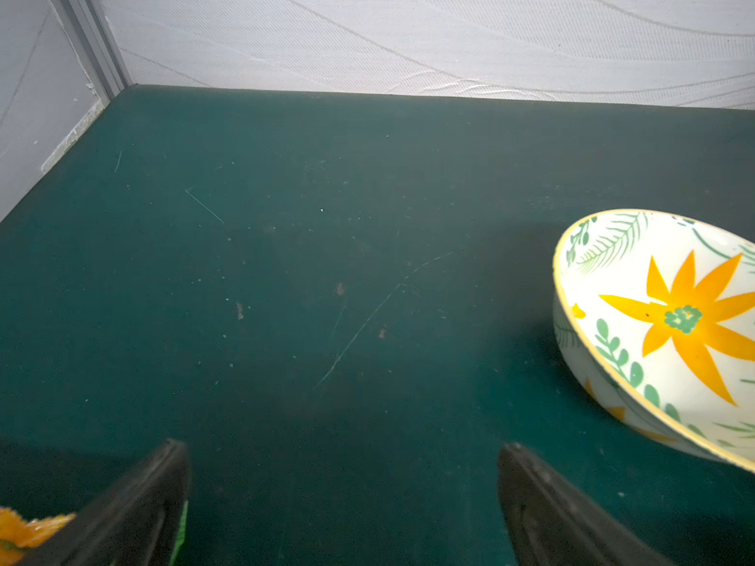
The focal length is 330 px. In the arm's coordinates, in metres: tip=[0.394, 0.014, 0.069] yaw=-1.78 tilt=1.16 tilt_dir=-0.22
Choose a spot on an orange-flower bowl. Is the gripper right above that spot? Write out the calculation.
Orange-flower bowl: pixel (688, 338)
Going straight down, the gripper lands at: (341, 495)
Error right in the picture: about 0.186 m
Error up in the picture: about 0.065 m
Picture right, in the arm's axes = (cos(yaw), sin(yaw)) = (cos(-1.78), sin(-1.78)) = (-0.208, -0.978)
Picture up, in the arm's axes = (-sin(yaw), cos(yaw)) = (0.978, -0.208)
Move = error right * picture right + error up * picture up = 0.186 * (-0.208, -0.978) + 0.065 * (0.978, -0.208) = (0.025, -0.195) m
New position = tip + move = (0.394, 0.014) + (0.025, -0.195) = (0.419, -0.181) m
Length of the move = sqrt(0.025^2 + (-0.195)^2) = 0.197 m
Lined up (within 0.02 m)? 0.197 >= 0.02, so no
